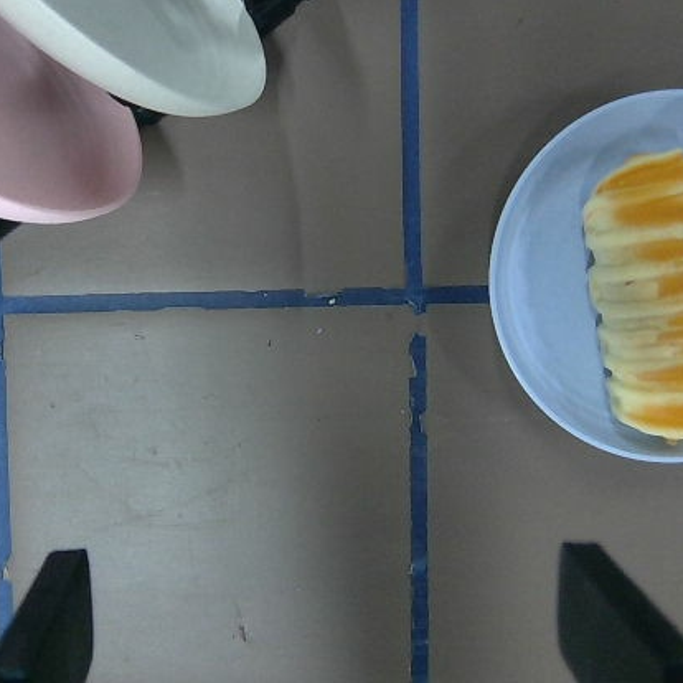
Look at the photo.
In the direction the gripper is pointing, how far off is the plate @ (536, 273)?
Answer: It's 272 millimeters.
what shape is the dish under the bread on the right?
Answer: The dish is round.
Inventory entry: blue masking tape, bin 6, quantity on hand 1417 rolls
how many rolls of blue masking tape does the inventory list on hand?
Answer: 1417 rolls
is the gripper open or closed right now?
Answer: The gripper is open, with its two fingers wide apart.
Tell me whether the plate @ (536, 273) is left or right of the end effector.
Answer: Right, that's it.
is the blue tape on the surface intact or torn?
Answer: The blue tape is torn and ragged in places.
